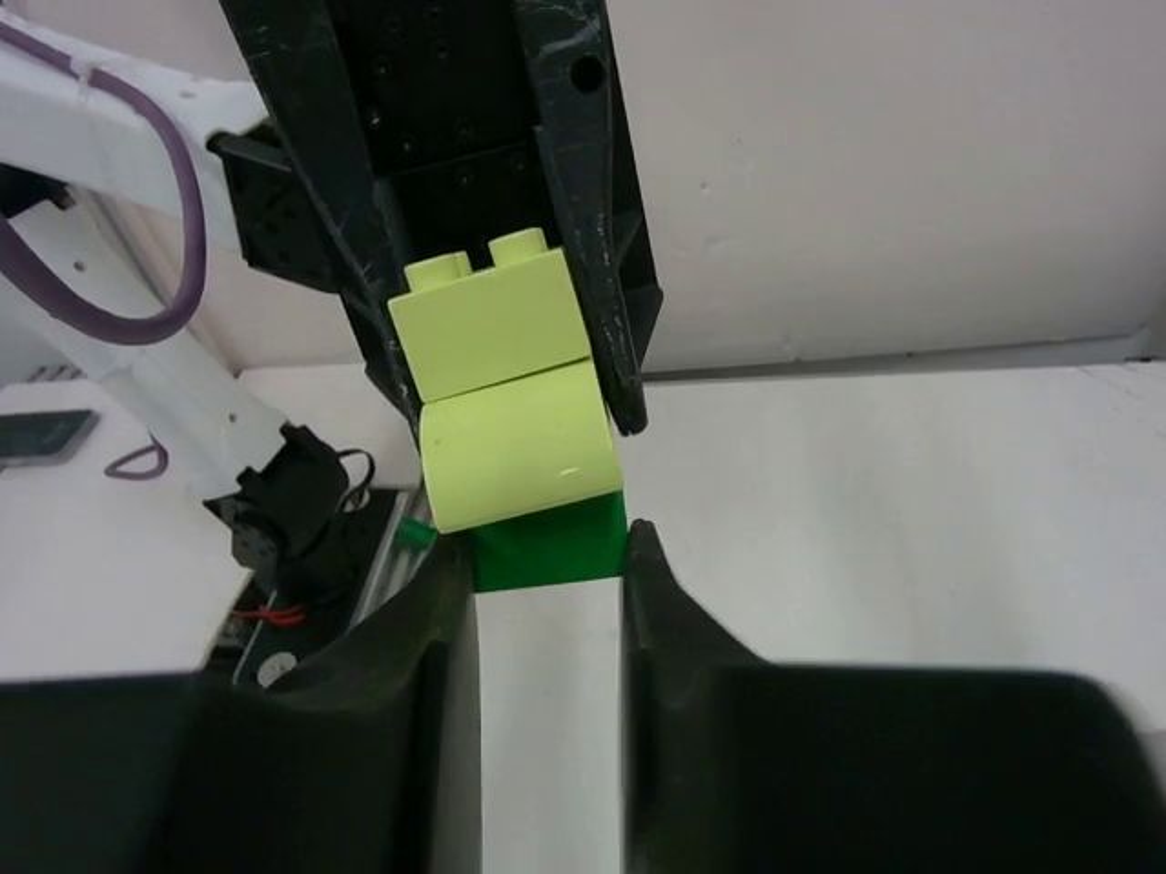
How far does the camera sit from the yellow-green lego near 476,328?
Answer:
0.124 m
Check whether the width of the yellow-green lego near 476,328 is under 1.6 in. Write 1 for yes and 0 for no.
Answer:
1
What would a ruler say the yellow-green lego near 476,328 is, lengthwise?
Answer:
0.031 m
